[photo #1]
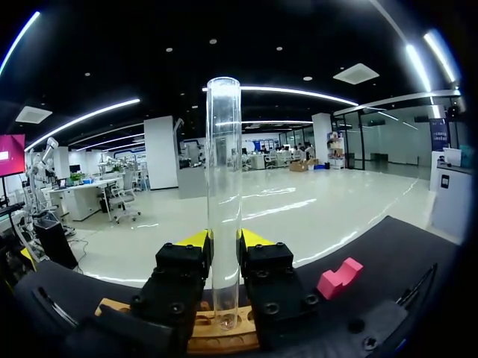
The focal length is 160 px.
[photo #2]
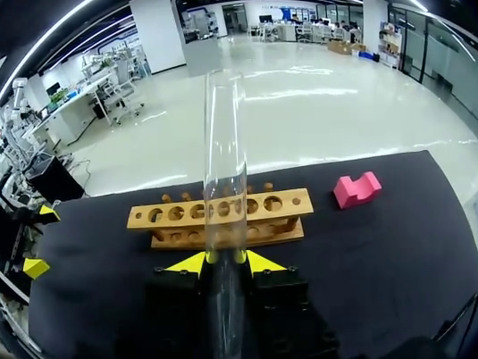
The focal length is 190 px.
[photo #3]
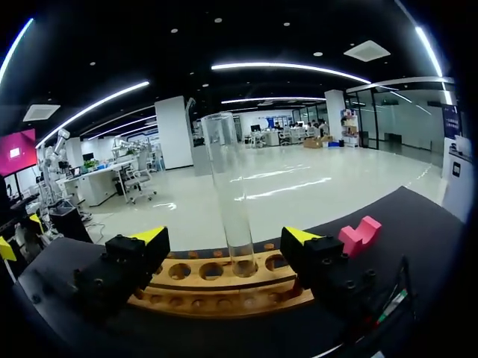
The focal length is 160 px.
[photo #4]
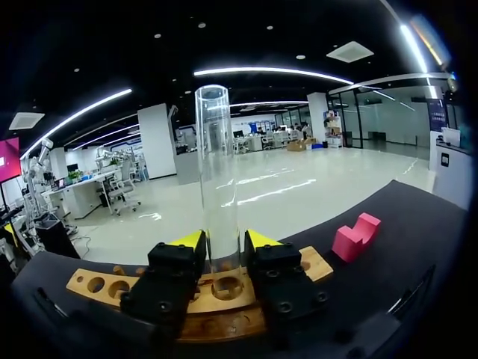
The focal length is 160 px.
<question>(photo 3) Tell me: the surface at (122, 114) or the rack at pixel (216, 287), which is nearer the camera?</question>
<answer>rack at pixel (216, 287)</answer>
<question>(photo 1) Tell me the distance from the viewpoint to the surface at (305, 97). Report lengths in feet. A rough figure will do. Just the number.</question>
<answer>14</answer>
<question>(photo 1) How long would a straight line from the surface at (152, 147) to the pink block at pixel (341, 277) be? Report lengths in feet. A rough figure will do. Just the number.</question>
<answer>17</answer>
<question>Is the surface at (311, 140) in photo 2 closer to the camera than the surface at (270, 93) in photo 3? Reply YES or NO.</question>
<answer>YES</answer>
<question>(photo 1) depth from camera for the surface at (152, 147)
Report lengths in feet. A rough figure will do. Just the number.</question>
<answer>15</answer>
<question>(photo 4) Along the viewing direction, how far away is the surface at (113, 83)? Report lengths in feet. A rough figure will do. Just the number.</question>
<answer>8</answer>
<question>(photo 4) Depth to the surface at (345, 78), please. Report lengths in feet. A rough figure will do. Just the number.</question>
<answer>11</answer>
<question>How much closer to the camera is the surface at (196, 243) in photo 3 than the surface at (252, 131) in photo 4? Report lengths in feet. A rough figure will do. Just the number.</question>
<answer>14</answer>
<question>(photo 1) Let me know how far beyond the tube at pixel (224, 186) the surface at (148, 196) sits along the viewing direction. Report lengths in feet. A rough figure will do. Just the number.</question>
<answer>13</answer>
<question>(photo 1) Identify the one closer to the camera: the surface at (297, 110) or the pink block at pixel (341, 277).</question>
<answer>pink block at pixel (341, 277)</answer>
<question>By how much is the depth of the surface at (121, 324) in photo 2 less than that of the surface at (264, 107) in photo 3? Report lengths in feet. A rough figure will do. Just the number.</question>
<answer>17</answer>
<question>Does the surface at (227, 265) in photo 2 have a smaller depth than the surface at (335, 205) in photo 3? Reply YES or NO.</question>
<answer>YES</answer>
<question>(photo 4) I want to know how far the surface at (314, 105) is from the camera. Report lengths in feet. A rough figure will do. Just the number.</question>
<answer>17</answer>
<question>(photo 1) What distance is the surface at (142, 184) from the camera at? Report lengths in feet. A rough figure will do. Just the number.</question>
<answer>15</answer>
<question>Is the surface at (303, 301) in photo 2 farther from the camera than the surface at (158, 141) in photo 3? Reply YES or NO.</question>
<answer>NO</answer>
